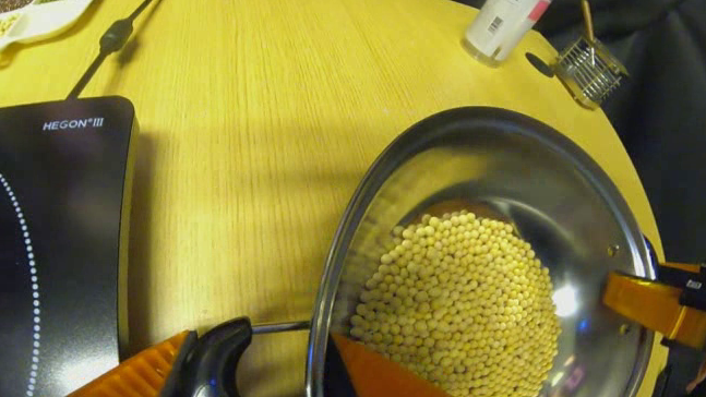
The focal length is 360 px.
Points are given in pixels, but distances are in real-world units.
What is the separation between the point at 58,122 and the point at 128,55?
0.399 feet

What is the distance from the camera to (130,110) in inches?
5.45

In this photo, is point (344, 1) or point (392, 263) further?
point (344, 1)

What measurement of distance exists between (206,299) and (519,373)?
193mm

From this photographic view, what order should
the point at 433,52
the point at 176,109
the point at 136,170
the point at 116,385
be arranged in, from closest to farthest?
the point at 116,385 < the point at 136,170 < the point at 176,109 < the point at 433,52

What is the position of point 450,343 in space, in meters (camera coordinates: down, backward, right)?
(0.087, -0.172, 0.058)

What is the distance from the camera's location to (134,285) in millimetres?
141

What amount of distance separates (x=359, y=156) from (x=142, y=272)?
151 millimetres

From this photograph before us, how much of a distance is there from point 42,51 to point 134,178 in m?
0.182

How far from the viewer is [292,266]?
0.575 ft

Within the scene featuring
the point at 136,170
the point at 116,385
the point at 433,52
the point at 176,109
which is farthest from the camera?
the point at 433,52

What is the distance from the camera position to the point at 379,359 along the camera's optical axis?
0.118m

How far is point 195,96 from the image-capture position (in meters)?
0.204

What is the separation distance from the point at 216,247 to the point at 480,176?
0.510 feet

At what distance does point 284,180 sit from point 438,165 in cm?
8.6

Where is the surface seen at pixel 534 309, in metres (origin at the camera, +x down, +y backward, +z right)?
(0.079, -0.199, 0.125)

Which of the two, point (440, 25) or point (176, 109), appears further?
point (440, 25)

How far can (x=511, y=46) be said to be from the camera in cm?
32.4

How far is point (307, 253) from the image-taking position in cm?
18.1

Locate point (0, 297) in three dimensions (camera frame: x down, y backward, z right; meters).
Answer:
(0.046, -0.078, -0.133)

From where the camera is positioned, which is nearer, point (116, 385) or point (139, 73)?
point (116, 385)

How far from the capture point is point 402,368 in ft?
0.374

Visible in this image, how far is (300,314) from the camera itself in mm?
166
